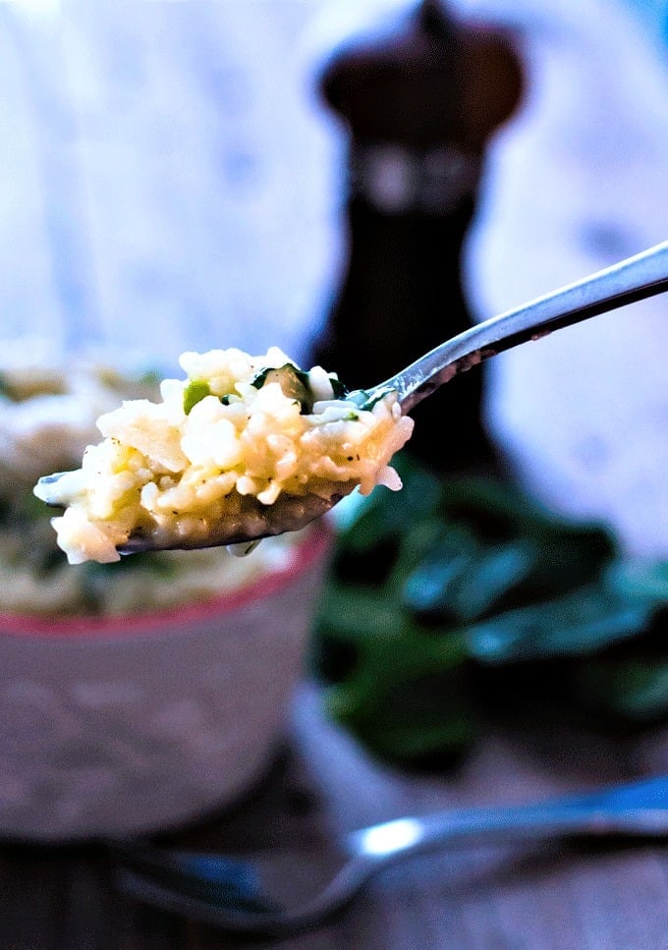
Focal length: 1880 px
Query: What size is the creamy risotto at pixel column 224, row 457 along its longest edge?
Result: 6.3 cm
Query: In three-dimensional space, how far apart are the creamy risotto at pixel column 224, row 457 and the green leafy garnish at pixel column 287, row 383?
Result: 2.2 cm
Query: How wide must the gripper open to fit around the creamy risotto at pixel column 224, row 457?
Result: 3.3 cm
